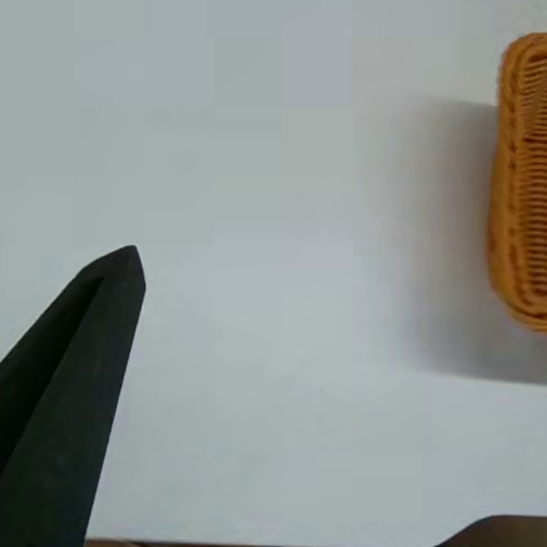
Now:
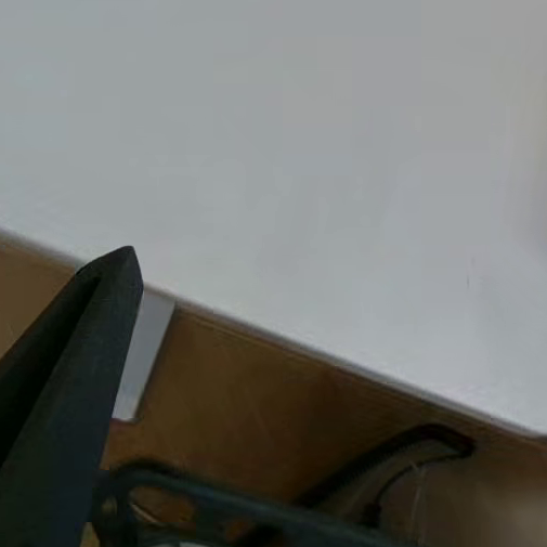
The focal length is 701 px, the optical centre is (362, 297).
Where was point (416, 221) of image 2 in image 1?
[253, 372]
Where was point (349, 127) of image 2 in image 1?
[164, 295]
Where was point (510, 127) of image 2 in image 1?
[338, 232]
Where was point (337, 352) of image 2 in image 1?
[196, 535]
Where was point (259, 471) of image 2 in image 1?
hidden
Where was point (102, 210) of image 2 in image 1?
out of view
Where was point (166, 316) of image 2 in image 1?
hidden
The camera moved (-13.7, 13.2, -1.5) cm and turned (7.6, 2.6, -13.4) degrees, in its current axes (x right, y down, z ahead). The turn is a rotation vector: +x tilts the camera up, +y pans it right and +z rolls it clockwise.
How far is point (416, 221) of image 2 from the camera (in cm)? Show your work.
Match in image 1: (253, 372)
Lens distortion: small
Corrected for the turn = (253, 372) rotated by (-7.6, -2.6, 13.4) degrees = (192, 436)
Disparity in x = 192 - 416 = -224 px
Pixels from centre = 192 - 362 = -170 px
Depth = (focal length * move right - pixels from centre * move ahead) / disparity = (701 * (-13.7) - (-170) * (-1.5)) / (-224) = (-9603.7 - 255) / (-224) = -9858.7 / (-224) = 44.0 cm
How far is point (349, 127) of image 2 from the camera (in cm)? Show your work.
Match in image 1: (164, 295)
Lens distortion: small
Corrected for the turn = (164, 295) rotated by (-7.6, -2.6, 13.4) degrees = (124, 338)
Disparity in x = 124 - 349 = -225 px
Pixels from centre = 124 - 362 = -238 px
Depth = (focal length * move right - pixels from centre * move ahead) / disparity = (701 * (-13.7) - (-238) * (-1.5)) / (-225) = (-9603.7 - 357) / (-225) = -9960.7 / (-225) = 44.3 cm
